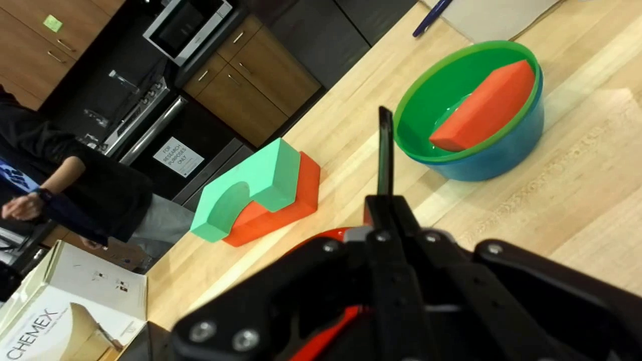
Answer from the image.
<question>Say how far the red block near (305, 190) is from the orange-red block near (486, 108).</question>
<answer>Estimated: 8.8 inches.</answer>
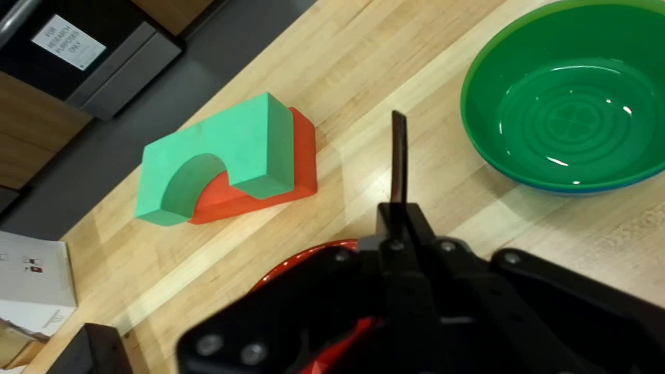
<question>Say how far the point at (303, 181) is from the red block near (306, 156).</question>
<answer>Estimated: 1.0 inches.</answer>
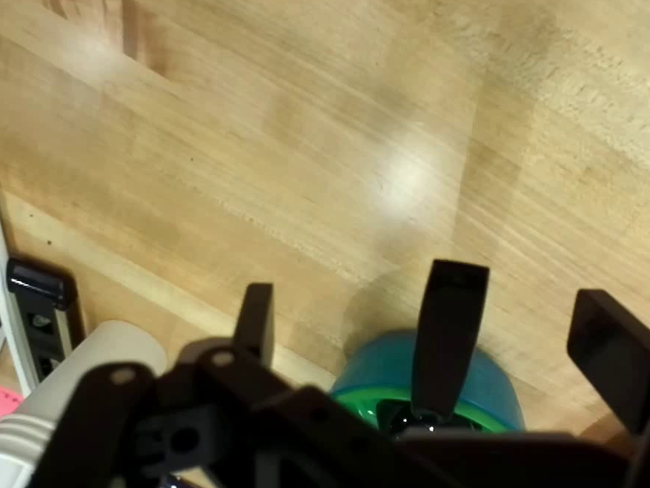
<question>Say how far the black utensil handle near (452, 327) is from the point at (153, 75).</question>
<answer>Estimated: 6.9 inches.</answer>
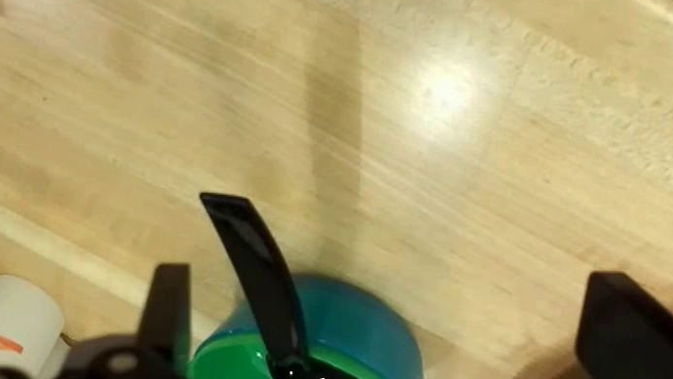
<question>Say how far the black utensil near (256, 274) is from the round bowl near (367, 332).</question>
<answer>Estimated: 3.7 inches.</answer>
